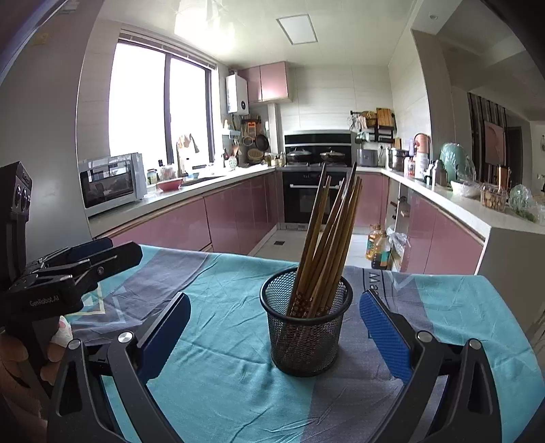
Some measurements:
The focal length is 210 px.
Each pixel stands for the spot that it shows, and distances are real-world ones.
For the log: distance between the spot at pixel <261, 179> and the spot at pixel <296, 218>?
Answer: The distance is about 70.5cm.
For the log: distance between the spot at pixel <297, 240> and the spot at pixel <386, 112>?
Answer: The distance is about 207.6cm.
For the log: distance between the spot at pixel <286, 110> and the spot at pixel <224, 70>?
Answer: The distance is about 103.8cm.
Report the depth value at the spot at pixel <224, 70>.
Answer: The spot at pixel <224, 70> sits about 197.9cm away.
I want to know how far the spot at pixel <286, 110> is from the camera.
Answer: Depth: 255.0cm.
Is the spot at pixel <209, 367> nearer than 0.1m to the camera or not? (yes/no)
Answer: no
